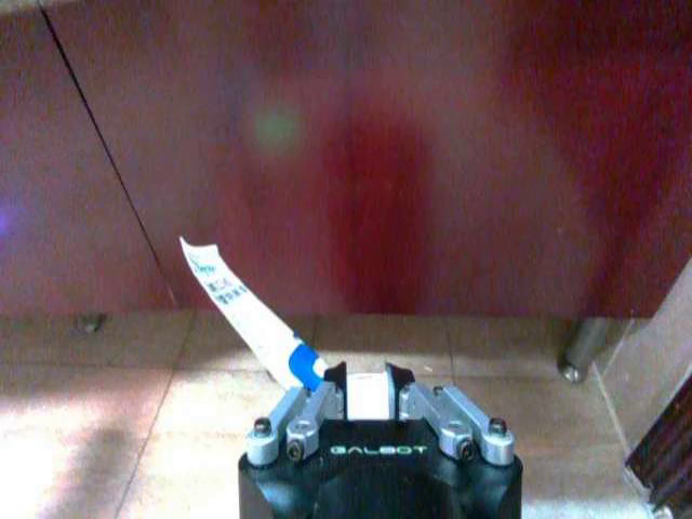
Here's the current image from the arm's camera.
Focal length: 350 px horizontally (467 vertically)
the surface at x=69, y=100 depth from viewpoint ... 40.6 cm
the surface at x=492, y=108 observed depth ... 37.4 cm
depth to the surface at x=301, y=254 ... 50.5 cm
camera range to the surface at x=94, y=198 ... 47.7 cm
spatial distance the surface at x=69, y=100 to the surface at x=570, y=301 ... 68.5 cm
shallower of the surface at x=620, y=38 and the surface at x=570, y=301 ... the surface at x=620, y=38
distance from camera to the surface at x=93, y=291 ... 57.7 cm
